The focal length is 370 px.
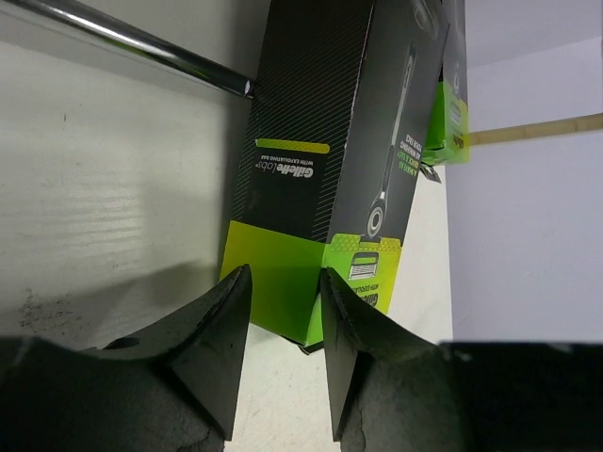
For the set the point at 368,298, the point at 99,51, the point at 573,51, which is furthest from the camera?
the point at 573,51

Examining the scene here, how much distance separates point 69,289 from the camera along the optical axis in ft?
0.408

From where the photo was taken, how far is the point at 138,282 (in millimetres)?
146

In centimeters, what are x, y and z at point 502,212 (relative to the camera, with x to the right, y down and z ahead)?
(35.3, -3.1, 63.9)

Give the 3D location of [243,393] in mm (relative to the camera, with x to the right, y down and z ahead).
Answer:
(-30, 86, 195)

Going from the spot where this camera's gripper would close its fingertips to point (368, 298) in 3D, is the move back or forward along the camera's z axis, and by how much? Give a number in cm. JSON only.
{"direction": "forward", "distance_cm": 5.2}

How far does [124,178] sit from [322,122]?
0.268ft

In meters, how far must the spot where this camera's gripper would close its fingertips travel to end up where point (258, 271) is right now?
0.020

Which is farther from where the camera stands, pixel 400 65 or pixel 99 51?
pixel 400 65

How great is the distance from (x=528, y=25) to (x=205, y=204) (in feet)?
1.792

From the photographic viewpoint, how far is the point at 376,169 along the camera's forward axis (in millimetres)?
176

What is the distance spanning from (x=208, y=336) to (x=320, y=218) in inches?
3.23

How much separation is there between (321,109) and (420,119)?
0.084 metres

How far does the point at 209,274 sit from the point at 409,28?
0.152 meters

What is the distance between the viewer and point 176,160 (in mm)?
163

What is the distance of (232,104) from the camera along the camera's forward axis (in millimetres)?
194

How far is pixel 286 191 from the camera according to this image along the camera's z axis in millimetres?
160

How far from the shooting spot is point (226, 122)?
190 mm

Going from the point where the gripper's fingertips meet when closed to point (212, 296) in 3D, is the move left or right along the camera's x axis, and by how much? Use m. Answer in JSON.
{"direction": "left", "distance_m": 0.020}

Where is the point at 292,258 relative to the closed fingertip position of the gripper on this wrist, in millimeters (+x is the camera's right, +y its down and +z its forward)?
(2, -5, 8)

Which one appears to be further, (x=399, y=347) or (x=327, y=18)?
(x=327, y=18)

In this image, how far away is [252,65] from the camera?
8.16 inches

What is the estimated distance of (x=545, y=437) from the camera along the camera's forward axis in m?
0.029

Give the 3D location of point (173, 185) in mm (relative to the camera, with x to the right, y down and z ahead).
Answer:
(-55, -20, 162)

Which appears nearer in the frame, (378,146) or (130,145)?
(130,145)

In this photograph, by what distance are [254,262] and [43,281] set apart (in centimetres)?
7.9

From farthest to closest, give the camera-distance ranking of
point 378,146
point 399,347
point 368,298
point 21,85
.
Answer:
point 368,298 → point 378,146 → point 21,85 → point 399,347
